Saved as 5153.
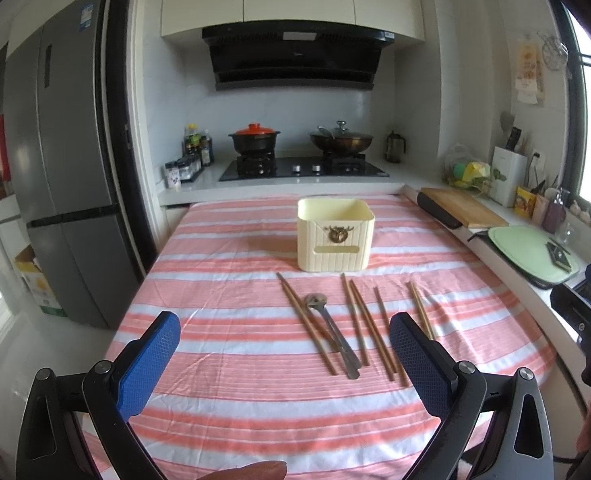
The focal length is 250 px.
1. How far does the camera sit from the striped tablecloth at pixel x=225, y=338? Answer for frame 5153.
0.38 metres
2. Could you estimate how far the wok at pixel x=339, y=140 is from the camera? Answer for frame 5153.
1.03 metres
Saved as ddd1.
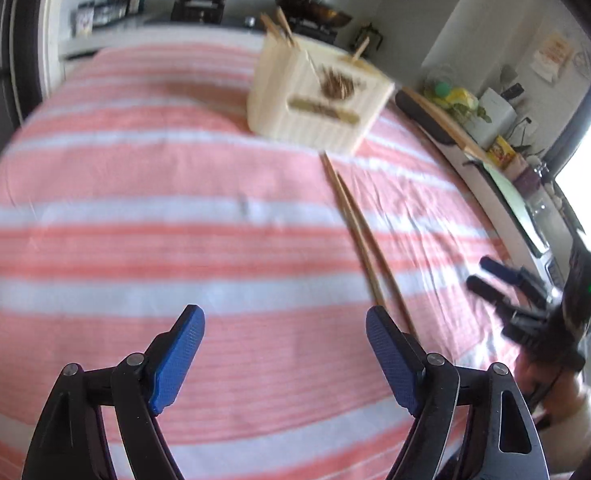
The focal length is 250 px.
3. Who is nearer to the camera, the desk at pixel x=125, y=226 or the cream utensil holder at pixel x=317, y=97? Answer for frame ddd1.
the desk
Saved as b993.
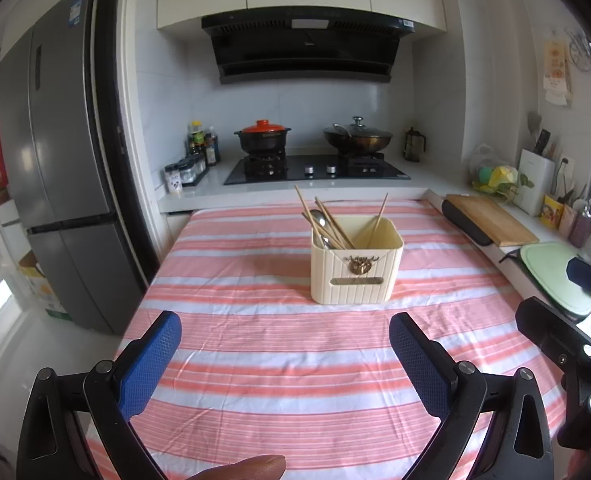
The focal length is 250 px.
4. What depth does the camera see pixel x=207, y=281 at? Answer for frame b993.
0.51 metres
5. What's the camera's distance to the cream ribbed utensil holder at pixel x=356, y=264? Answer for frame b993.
0.40 metres
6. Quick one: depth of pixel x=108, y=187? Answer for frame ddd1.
0.17 metres
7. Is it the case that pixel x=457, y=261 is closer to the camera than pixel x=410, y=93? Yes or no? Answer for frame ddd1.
yes
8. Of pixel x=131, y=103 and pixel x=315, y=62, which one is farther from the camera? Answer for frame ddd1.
pixel x=131, y=103
